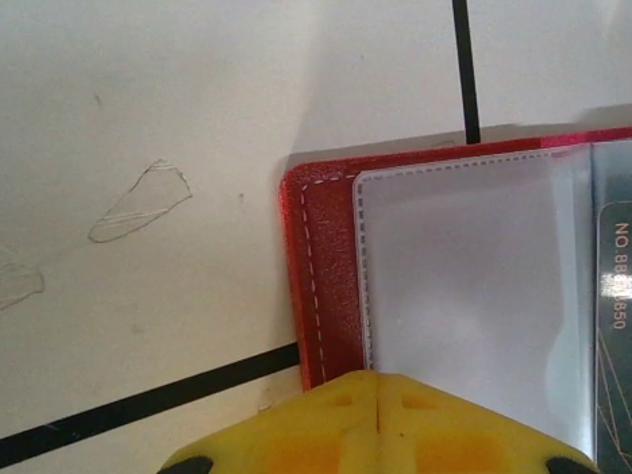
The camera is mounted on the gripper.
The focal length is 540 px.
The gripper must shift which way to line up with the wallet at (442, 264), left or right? right
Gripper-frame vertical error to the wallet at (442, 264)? 2.0 cm up
